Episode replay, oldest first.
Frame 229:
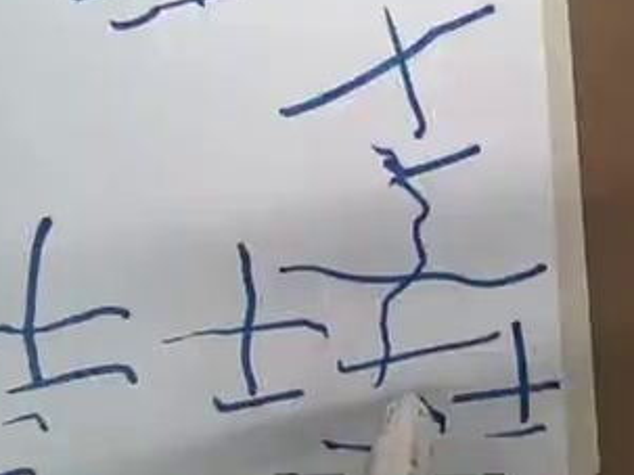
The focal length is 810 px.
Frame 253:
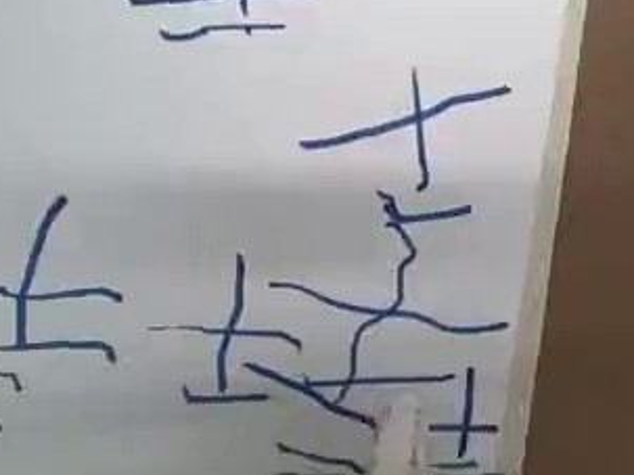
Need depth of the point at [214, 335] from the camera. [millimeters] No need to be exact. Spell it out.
Two hundred eighty millimetres.
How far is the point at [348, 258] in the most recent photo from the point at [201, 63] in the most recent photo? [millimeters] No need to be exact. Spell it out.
Seventy-seven millimetres.
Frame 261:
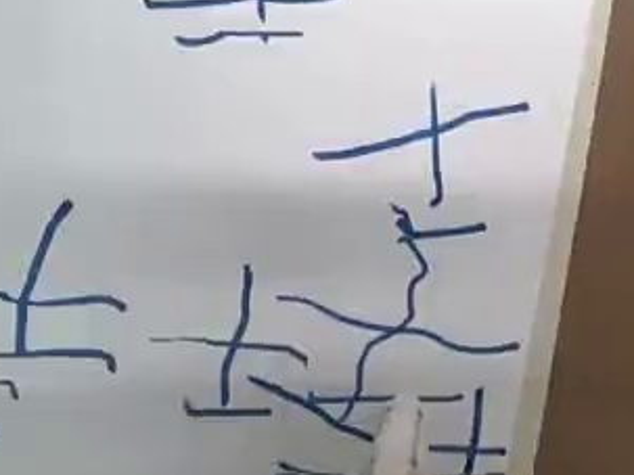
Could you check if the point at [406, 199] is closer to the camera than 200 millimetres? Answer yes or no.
No.
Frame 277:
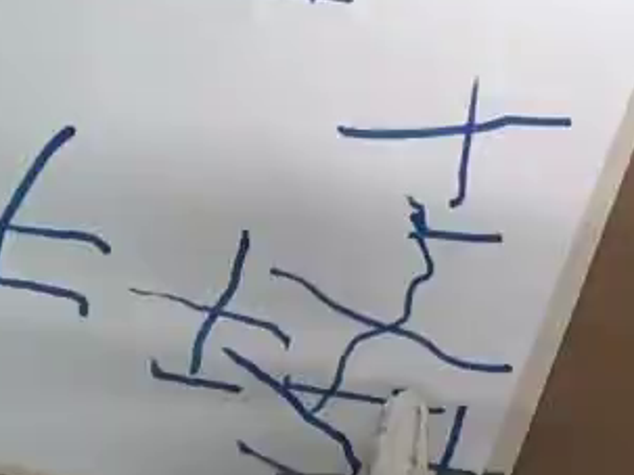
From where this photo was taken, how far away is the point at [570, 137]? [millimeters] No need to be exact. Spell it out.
Two hundred forty-one millimetres.
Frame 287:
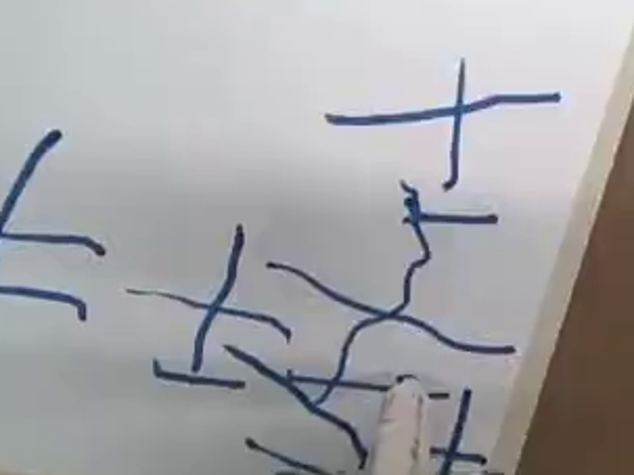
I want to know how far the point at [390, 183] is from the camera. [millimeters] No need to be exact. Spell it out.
Two hundred forty-six millimetres.
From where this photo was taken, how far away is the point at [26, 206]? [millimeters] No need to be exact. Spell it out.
Two hundred fifty-one millimetres.
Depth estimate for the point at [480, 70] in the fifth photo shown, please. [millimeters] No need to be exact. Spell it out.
Two hundred thirty-eight millimetres.
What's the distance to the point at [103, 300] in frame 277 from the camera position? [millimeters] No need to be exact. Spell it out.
Two hundred fifty-eight millimetres.
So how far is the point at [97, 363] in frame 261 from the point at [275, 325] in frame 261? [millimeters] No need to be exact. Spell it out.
Fifty-eight millimetres.
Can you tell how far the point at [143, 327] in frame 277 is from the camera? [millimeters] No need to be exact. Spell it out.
Two hundred fifty-nine millimetres.
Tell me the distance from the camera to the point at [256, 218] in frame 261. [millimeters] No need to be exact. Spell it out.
Two hundred sixty-four millimetres.
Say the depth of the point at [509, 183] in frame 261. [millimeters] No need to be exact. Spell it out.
Two hundred sixty-one millimetres.
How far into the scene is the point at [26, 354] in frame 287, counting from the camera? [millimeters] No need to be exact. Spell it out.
Two hundred sixty-one millimetres.
